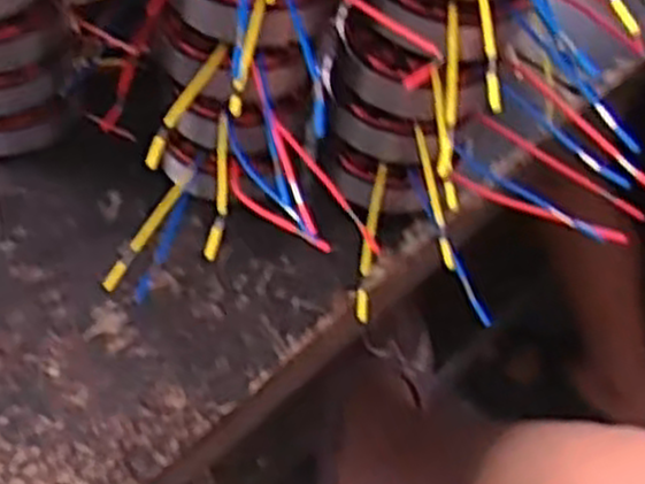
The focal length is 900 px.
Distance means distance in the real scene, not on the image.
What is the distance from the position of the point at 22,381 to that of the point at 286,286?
14.6cm

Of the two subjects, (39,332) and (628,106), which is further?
(628,106)

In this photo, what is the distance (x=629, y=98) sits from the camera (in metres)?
0.82

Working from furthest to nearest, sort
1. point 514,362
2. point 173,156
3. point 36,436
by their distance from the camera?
point 514,362, point 173,156, point 36,436

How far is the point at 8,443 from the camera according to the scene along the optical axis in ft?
1.39

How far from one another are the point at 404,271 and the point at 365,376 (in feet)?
1.09

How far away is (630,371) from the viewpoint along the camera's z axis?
94.5cm

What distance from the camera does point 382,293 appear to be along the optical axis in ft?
1.66

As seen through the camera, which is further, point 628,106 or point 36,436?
point 628,106

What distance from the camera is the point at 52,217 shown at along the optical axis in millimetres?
502

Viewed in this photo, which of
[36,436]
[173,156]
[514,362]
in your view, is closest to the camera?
[36,436]

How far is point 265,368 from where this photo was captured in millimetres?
463

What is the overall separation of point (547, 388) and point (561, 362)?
35 millimetres

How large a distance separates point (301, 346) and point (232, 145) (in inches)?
4.35

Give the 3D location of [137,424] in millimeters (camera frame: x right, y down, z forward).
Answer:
(-90, 88, 437)

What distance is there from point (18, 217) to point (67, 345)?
0.09 meters

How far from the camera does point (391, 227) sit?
0.53m

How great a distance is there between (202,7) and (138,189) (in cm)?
13.9

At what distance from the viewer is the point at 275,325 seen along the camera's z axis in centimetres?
47.8

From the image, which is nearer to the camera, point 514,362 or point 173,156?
point 173,156

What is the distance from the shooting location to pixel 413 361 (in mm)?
849

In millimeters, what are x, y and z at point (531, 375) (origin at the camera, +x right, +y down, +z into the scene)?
(218, 138, 997)

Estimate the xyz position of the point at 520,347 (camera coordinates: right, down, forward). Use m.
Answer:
(0.206, 0.109, 0.994)
